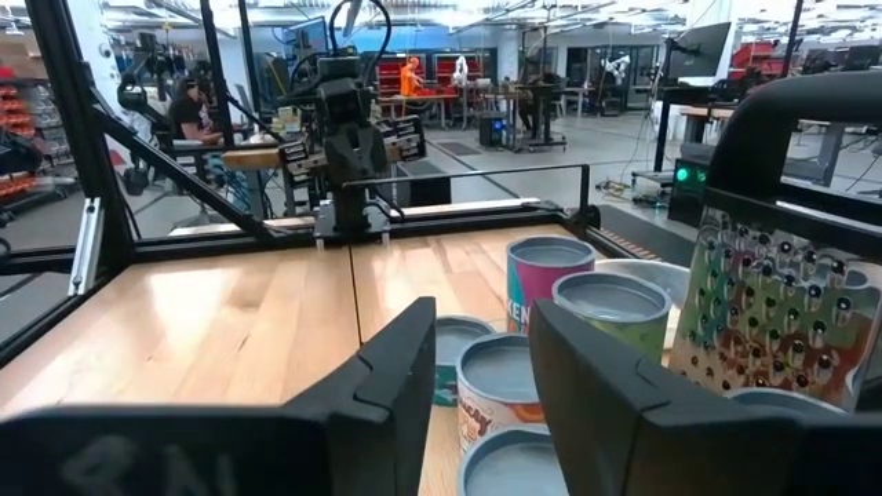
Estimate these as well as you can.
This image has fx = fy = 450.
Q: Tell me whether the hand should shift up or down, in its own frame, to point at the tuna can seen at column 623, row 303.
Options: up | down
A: down
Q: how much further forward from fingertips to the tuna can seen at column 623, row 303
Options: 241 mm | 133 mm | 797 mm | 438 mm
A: 133 mm
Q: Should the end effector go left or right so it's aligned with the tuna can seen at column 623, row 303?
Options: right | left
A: right
